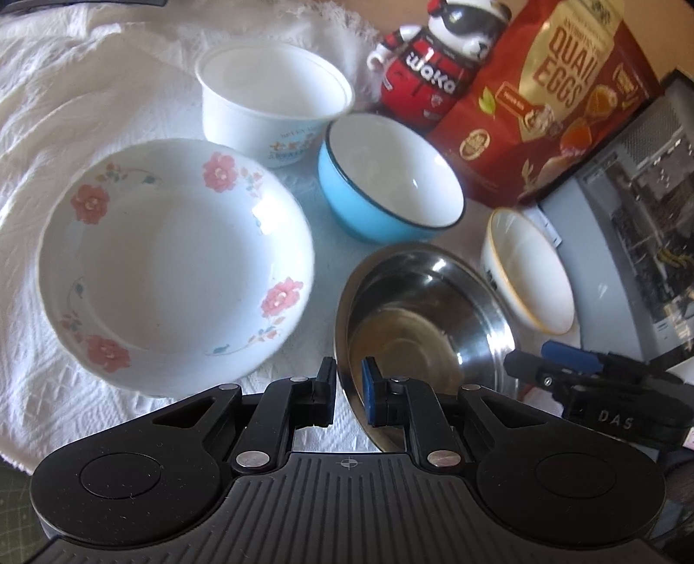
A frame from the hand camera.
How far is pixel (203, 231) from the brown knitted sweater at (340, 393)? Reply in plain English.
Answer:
There isn't a brown knitted sweater in this view.
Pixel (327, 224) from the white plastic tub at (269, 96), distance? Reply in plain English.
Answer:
Approximately 0.18 metres.
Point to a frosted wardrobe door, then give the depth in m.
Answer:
I can't find the frosted wardrobe door in this picture.
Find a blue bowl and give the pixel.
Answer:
(391, 178)
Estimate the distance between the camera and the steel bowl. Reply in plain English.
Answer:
The steel bowl sits about 0.26 metres away.
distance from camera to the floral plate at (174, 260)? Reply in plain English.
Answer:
Approximately 0.20 metres.
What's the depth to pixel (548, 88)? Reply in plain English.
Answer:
Pixel (548, 88) sits about 0.26 metres away.
